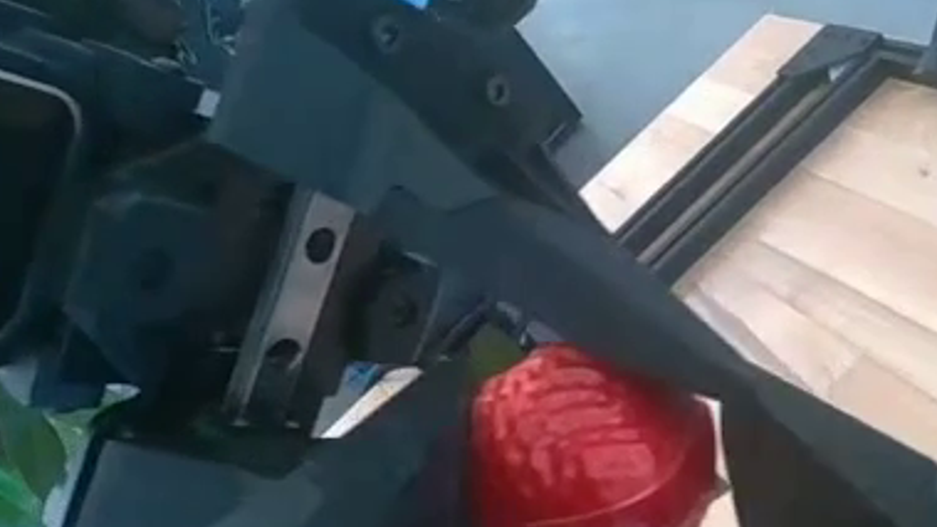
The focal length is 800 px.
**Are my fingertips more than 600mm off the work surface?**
no

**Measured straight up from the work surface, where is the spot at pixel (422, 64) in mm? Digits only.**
355

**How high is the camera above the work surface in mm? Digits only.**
392

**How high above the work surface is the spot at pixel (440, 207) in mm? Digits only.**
346

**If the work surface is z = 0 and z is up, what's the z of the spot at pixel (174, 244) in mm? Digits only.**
359

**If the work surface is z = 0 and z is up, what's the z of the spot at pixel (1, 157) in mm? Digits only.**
386

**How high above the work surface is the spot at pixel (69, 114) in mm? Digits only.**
383

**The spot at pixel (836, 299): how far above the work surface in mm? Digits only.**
0

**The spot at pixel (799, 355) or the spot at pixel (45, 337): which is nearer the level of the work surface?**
spot at pixel (799, 355)

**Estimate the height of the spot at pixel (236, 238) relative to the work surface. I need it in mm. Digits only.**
352

